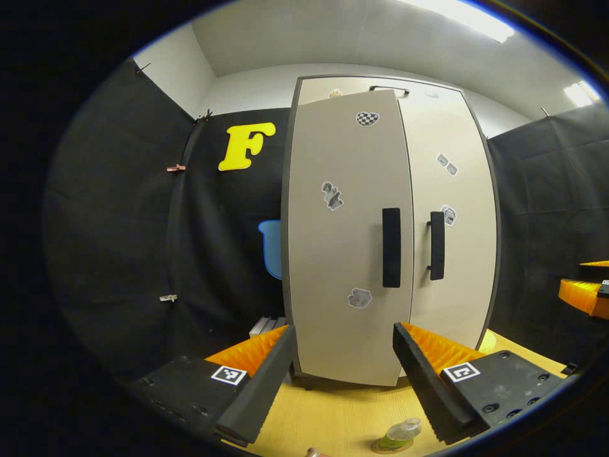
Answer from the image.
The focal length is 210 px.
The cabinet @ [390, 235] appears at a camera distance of 0.301 metres.
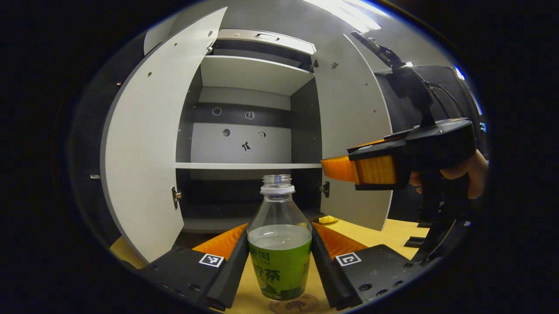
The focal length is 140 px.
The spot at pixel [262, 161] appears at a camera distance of 0.691 metres.
